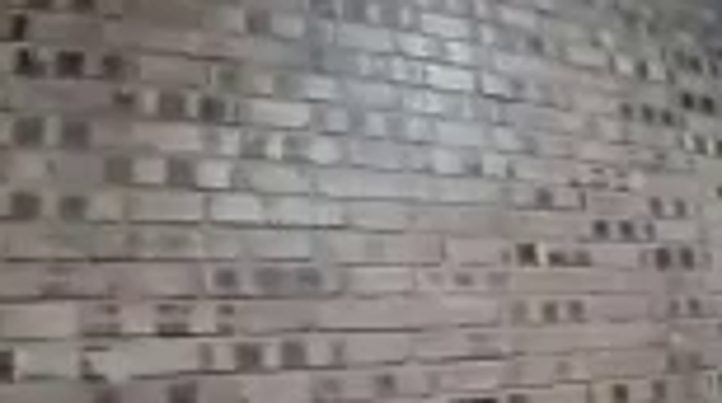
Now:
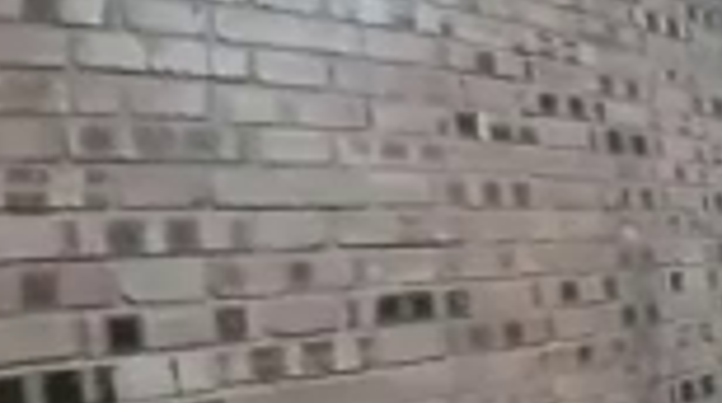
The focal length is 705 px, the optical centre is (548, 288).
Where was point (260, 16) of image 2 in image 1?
[353, 173]
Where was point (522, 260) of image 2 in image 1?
[577, 367]
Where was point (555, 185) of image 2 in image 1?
[607, 300]
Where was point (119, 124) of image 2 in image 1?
[243, 267]
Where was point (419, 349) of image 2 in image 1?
out of view
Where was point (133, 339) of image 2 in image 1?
out of view
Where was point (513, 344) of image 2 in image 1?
out of view
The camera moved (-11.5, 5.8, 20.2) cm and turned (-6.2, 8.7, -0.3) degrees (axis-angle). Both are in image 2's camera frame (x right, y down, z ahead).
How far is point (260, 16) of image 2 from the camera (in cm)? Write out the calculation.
Match in image 1: (353, 173)
Lens distortion: too large to triangulate
Depth ≈ 95.2 cm
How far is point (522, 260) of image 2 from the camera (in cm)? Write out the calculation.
Match in image 1: (577, 367)
Lens distortion: small
Without the rotation = (577, 367) rotated by (6.2, -8.7, 0.3) degrees = (469, 290)
Parallax in x = 469 - 522 = -53 px
Pixels from centre = 469 - 548 = -79 px
Depth = (focal length × move right - pixels from centre × move ahead) / parallax = (705 × (-11.5) - (-79) × 20.2) / (-53) = (-8107.5 - (-1595.8)) / (-53) = -6511.7 / (-53) = 122.9 cm
